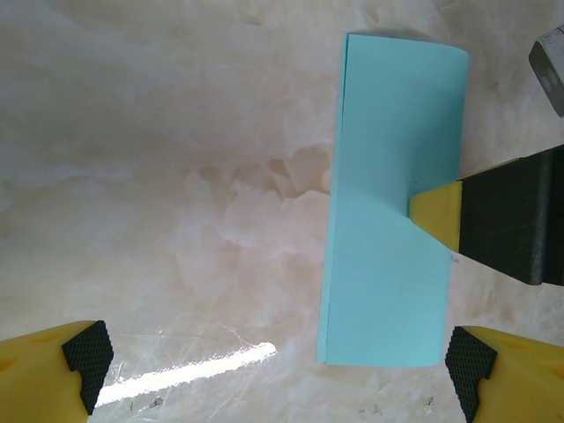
1. Is the sheet at <392, 220> farther from the camera than the spot at pixel <175, 382>, or is it the other way around? Return JSON.
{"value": "sheet at <392, 220>"}
2. Is the spot at pixel <497, 223> farther from the camera than the spot at pixel <114, 204>, or is it the other way around? Return JSON.
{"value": "spot at pixel <497, 223>"}
3. Is the spot at pixel <199, 374> farther from the camera than the spot at pixel <331, 405>, or is it the other way around? Return JSON.
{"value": "spot at pixel <331, 405>"}
4. Is the spot at pixel <456, 100> farther from the camera than the spot at pixel <217, 300>, or is it the other way around? Return JSON.
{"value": "spot at pixel <456, 100>"}
5. Judging from the image, how far is the spot at pixel <217, 300> from the sheet at <392, 220>? Report lengths in mm. Return JSON.
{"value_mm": 116}
